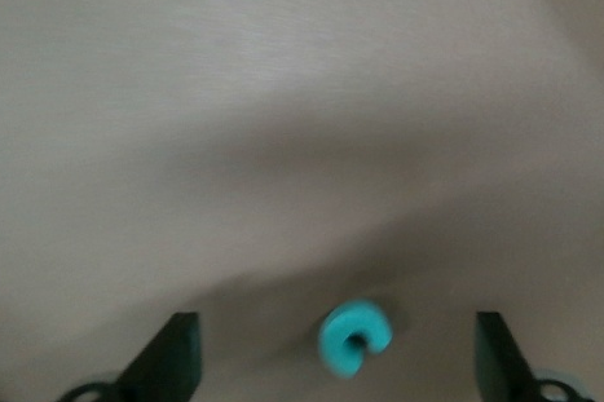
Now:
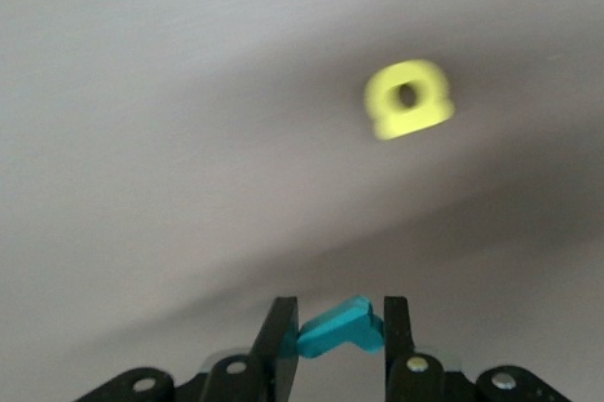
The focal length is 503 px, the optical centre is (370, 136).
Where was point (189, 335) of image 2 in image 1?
out of view
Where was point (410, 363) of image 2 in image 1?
on the gripper
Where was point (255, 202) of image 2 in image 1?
hidden
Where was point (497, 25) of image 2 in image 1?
out of view
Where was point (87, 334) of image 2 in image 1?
out of view
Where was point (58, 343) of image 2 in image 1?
out of view
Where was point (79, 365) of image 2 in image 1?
out of view
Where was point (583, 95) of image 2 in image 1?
out of view
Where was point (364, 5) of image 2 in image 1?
out of view
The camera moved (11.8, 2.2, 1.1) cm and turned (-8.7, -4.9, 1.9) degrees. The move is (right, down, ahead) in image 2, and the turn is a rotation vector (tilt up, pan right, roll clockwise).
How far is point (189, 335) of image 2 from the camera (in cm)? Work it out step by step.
Same point in image 1: out of view, so can't triangulate
Depth: about 20.2 cm
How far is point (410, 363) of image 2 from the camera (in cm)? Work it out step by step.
Same point in image 1: it moves with the camera, so can't triangulate
Depth: about 11.7 cm
